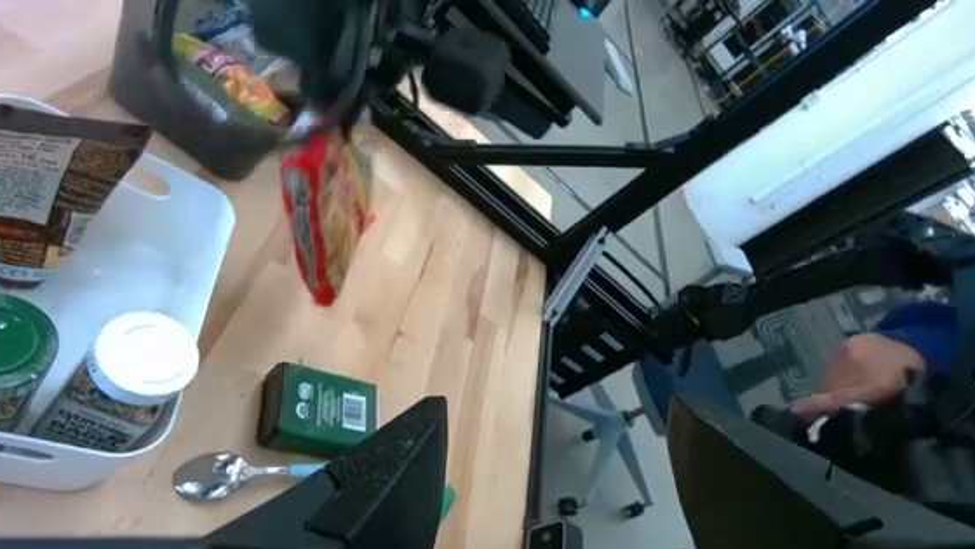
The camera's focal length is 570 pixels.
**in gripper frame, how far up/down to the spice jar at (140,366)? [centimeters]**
down: 5.5 cm

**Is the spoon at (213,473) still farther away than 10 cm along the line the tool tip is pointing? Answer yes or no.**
yes

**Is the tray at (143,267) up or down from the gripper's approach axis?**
down

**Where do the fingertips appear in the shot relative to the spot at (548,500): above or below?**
above

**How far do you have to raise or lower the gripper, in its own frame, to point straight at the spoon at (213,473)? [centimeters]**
down: 16.2 cm

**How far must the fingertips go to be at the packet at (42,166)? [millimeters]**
approximately 343 mm

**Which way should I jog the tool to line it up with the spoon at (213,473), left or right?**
left

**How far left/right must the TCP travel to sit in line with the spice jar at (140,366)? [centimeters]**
left: 18.4 cm

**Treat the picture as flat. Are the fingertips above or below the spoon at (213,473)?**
above

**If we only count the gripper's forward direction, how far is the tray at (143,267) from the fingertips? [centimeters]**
approximately 29.0 cm

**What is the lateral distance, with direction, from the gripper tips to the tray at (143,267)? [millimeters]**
left: 272 mm

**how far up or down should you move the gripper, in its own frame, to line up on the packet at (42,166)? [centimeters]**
up: 3.0 cm

